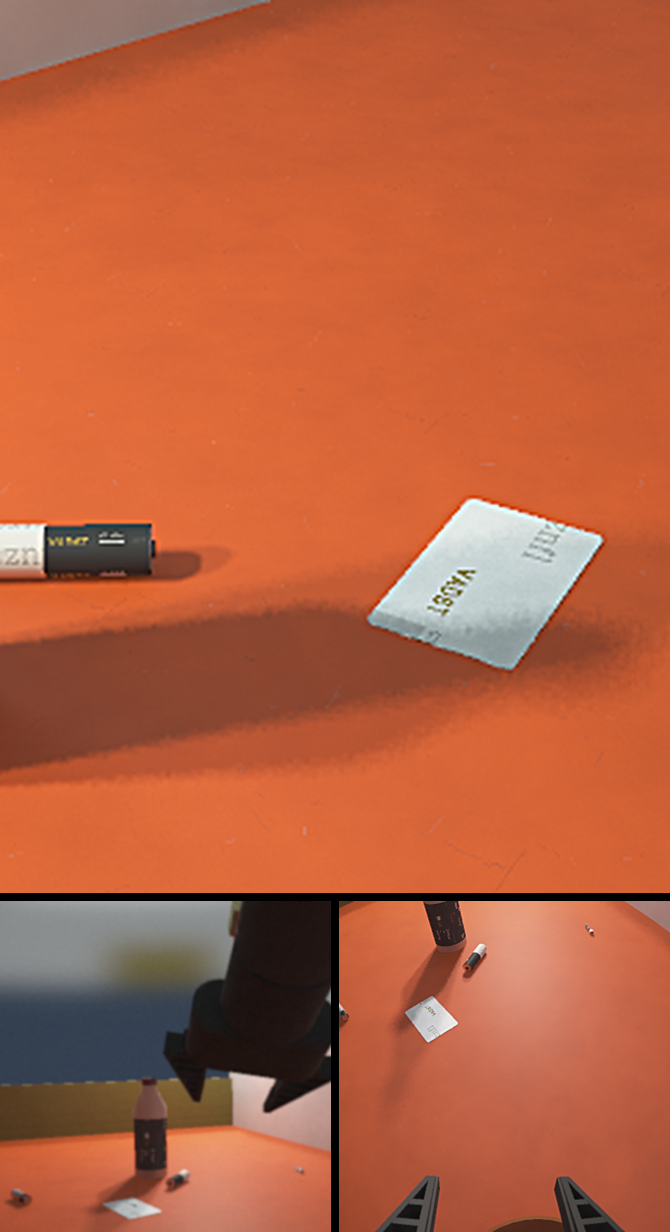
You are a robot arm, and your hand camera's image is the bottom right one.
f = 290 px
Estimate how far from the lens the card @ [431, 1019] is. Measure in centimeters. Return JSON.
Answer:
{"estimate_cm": 44.1}
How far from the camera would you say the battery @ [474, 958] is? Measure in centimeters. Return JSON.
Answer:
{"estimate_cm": 49.3}
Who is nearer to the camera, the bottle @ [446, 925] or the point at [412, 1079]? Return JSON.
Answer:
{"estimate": "point at [412, 1079]"}
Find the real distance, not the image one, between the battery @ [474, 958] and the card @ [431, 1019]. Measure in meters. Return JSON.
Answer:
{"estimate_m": 0.142}
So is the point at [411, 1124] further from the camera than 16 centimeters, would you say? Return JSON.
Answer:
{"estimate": true}
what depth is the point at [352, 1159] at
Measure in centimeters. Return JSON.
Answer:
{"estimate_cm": 32.4}
